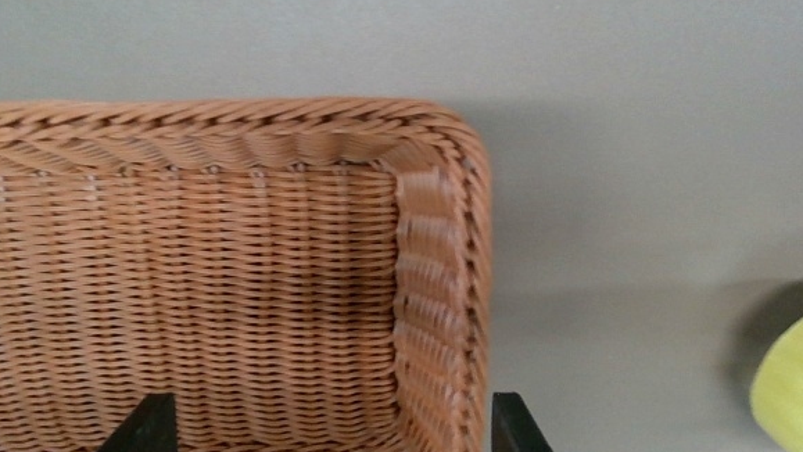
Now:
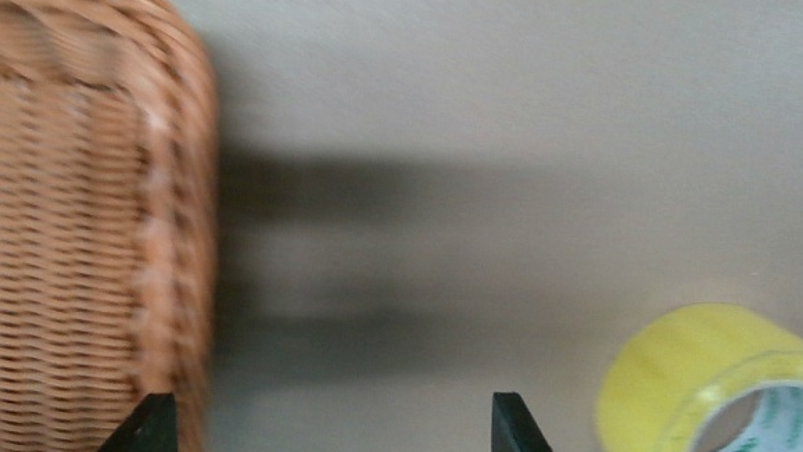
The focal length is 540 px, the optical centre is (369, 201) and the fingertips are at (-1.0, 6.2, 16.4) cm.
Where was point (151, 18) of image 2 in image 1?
[452, 130]
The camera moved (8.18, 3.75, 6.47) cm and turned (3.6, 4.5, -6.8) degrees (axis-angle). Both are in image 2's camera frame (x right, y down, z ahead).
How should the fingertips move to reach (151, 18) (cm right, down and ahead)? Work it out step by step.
Same point in image 1: (452, 130)
Lens distortion: small
With the camera's turn undone = (452, 130) rotated by (-3.6, -4.5, 6.8) degrees = (414, 172)
Parallax in x = 414 - 151 = 263 px
Pixels from centre = 414 - 369 = 45 px
Depth = (focal length * move right - pixels from centre * move ahead) / parallax = (540 * 8.18 - 45 * 6.47) / 263 = (4417.2 - 291.15) / 263 = 4126.05 / 263 = 15.7 cm
Right of the camera = (x - centre x) * depth / focal length = (151 - 369) * 15.7 / 540 = -6.3 cm
Down from the camera = (y - centre y) * depth / focal length = (18 - 201) * 15.7 / 540 = -5.3 cm
Offset = (right, down, depth) - fingertips = (-6.3, -5.3, 15.7) - (-1.0, 6.2, 16.4) = (-5.3, -11.5, -0.7) cm
Would closing now pinch that exact spot? no
